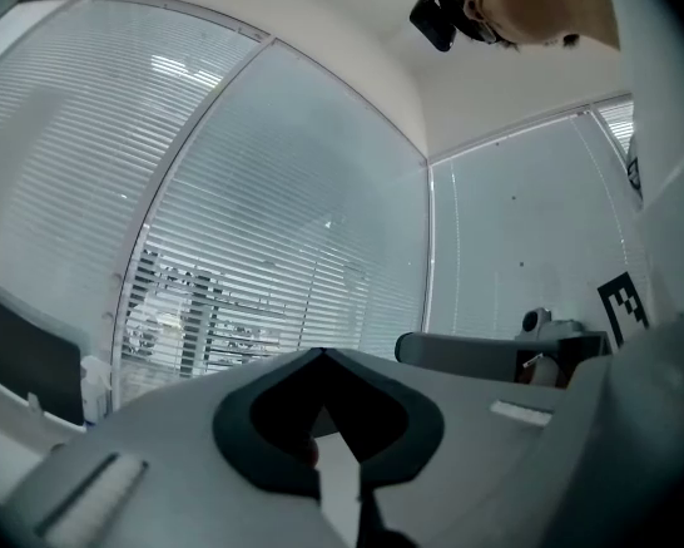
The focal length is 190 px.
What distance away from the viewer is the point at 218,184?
408mm

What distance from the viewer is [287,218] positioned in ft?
1.768

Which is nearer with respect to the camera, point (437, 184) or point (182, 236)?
point (182, 236)

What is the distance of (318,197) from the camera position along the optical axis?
2.004 ft

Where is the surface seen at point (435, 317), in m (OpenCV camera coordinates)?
(0.514, 0.245, 0.994)

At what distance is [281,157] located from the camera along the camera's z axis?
0.521 meters

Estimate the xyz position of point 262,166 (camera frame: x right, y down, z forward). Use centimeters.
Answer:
(-23.6, -32.5, 48.4)

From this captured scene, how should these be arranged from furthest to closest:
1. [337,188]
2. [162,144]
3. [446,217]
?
[446,217]
[337,188]
[162,144]

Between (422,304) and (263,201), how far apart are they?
94.3cm

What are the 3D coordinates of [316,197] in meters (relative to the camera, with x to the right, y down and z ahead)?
(-0.085, -0.260, 0.605)

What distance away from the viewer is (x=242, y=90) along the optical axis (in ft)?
1.370

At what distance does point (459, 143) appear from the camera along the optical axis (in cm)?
102.7

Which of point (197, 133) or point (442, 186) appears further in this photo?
point (442, 186)

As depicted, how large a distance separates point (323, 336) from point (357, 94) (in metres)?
1.195

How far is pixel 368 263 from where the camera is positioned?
2.482ft

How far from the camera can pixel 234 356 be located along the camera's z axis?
0.437 metres

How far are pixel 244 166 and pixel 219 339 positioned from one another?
485 millimetres

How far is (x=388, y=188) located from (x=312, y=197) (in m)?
0.459

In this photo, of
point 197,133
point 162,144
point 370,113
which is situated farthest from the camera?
point 370,113

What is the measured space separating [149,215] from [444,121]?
6.066 ft

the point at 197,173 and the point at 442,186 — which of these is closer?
the point at 197,173

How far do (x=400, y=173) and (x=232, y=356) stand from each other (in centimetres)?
111.2

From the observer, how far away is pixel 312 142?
1.955 ft
